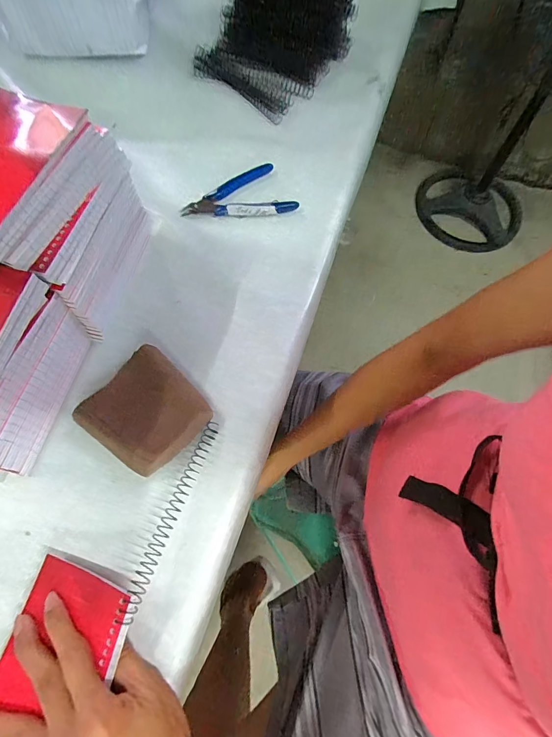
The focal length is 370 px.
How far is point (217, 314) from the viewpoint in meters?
0.369

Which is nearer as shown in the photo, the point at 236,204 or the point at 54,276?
the point at 54,276

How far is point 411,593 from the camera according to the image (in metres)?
0.323

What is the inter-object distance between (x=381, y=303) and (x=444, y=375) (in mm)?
1132

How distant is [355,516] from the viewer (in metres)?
0.434

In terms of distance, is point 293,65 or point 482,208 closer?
point 293,65

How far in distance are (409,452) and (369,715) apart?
0.249m

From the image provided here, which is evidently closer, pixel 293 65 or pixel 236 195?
pixel 236 195

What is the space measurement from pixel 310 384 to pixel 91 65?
1.728ft

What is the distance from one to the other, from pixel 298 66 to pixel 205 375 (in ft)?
1.526

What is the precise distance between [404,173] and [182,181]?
1.437 m

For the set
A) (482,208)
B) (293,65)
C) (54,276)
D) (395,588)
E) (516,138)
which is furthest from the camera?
(482,208)

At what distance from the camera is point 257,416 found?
330 mm

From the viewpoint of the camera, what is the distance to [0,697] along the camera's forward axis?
249 mm

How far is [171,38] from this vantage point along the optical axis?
515 mm

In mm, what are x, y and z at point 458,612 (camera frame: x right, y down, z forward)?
(144, 192, 292)

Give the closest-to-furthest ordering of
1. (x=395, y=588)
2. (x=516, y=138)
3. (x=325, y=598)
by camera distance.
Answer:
(x=395, y=588)
(x=325, y=598)
(x=516, y=138)

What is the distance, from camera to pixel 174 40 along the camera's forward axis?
0.514m

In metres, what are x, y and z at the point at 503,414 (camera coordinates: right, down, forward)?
(0.225, 0.046, 0.366)

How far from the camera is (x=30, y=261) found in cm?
26.5

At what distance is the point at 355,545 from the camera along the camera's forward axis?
41.6cm

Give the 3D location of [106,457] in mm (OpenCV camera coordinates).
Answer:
(-144, 76, 316)

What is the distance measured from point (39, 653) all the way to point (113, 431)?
0.495ft
